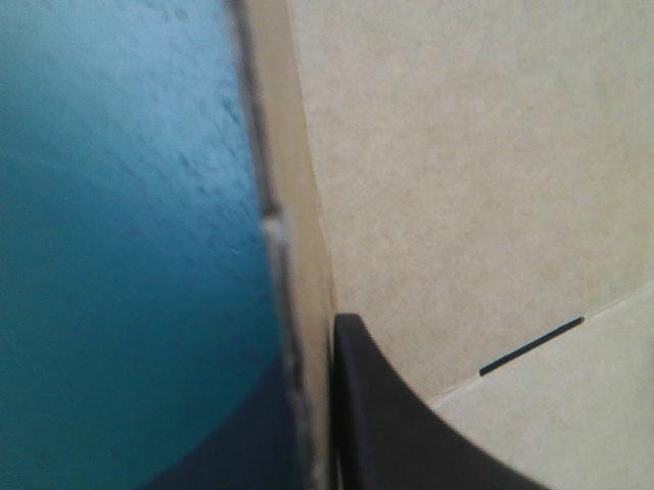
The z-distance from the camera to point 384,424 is 7.3 centimeters.
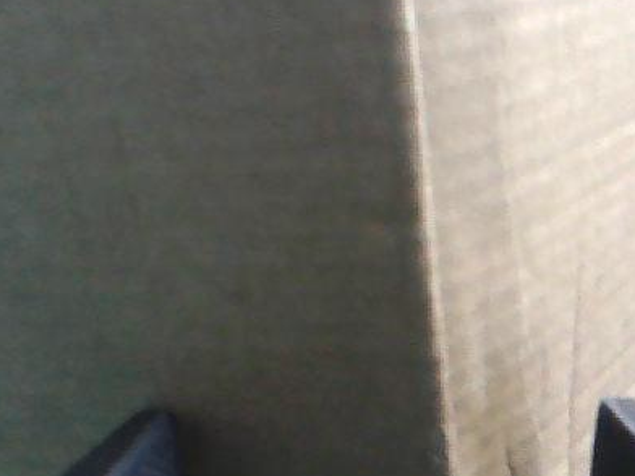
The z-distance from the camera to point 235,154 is 10.3 centimeters.
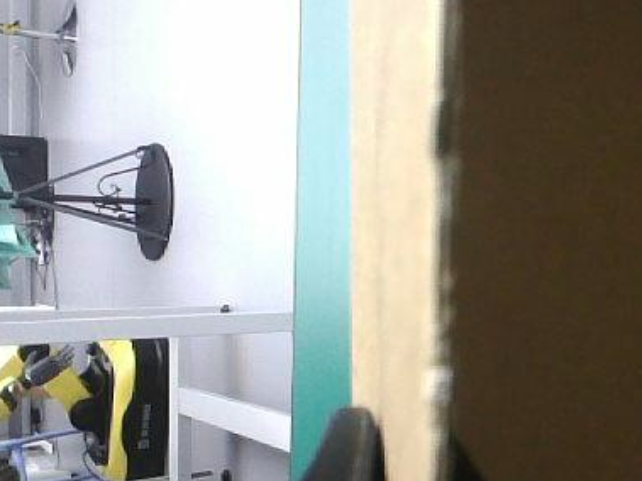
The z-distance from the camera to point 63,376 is 283.2 centimeters.
